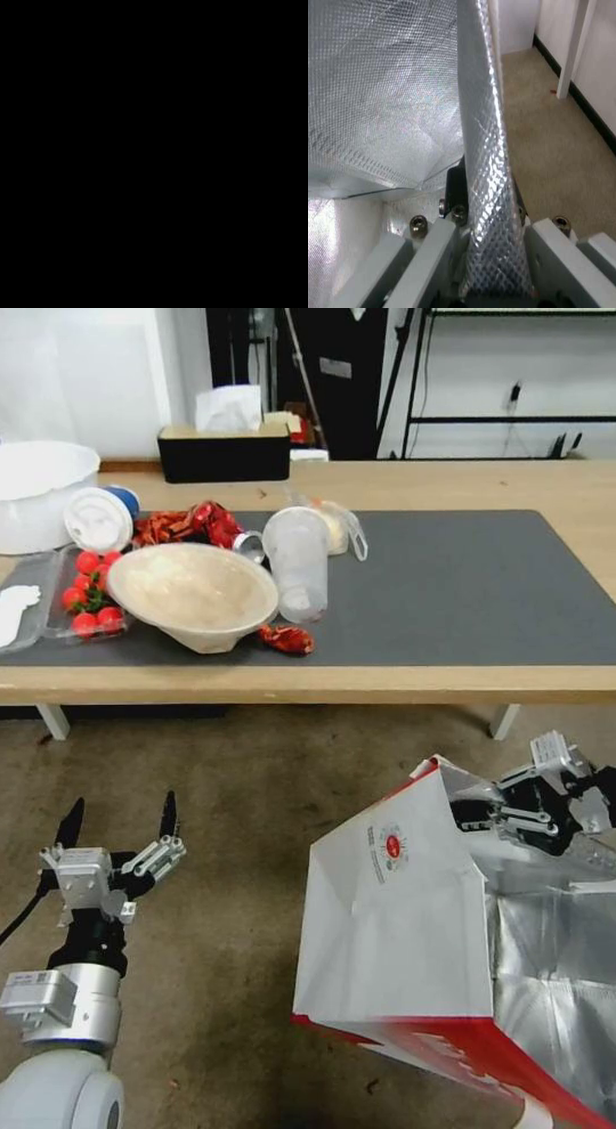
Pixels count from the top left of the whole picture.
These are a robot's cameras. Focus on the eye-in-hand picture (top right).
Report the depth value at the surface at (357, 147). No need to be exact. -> The surface at (357, 147) sits about 0.17 m away.
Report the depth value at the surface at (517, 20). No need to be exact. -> The surface at (517, 20) sits about 1.35 m away.
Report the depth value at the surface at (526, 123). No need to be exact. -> The surface at (526, 123) sits about 1.08 m away.
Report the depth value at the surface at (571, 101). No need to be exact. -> The surface at (571, 101) sits about 1.14 m away.
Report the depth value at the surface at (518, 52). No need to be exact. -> The surface at (518, 52) sits about 1.45 m away.
